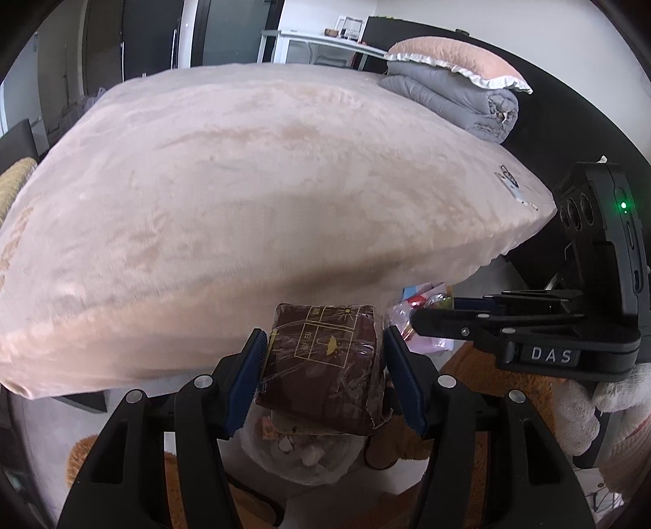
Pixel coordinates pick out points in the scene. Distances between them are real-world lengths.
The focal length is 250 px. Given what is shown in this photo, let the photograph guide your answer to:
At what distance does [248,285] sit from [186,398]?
0.16 m

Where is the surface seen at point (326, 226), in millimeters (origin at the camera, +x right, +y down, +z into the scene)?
(-1, -53, 288)

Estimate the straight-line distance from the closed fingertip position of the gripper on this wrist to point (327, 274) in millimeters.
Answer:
129

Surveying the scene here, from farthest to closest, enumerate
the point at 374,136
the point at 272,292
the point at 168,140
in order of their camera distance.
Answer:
the point at 374,136, the point at 168,140, the point at 272,292

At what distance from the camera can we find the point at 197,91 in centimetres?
52.4

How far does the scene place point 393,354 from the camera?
9.6cm

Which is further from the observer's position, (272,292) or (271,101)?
(271,101)

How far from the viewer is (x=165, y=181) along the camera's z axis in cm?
28.3

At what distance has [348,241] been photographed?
28.1 cm

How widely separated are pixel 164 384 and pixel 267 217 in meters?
0.57

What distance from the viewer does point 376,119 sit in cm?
60.8

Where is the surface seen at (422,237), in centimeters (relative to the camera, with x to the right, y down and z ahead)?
(12.9, -4.7, 32.1)

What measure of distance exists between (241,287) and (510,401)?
21.3 cm

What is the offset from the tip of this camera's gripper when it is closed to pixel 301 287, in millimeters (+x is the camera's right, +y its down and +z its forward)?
(-25, -19, 120)

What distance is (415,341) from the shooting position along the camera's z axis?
6.60 inches

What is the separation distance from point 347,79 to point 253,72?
47.4 centimetres

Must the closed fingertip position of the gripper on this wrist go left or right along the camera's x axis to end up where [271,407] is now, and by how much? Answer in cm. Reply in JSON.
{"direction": "left", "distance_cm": 2.3}

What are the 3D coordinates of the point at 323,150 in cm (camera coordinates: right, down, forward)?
(-0.7, -21.8, 41.3)

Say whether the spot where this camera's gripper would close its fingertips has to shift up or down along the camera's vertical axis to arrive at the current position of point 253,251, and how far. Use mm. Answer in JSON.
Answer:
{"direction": "up", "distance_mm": 55}

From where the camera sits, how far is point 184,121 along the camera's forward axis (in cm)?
40.6

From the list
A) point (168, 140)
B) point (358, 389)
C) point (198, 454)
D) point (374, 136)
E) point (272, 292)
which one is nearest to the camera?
point (198, 454)

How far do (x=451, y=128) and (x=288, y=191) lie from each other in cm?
86.0

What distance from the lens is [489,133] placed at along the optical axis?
0.90 m

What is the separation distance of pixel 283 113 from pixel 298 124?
7.9 cm

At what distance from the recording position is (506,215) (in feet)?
1.52

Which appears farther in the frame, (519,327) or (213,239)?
(213,239)

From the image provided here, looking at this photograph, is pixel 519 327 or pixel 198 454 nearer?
pixel 198 454
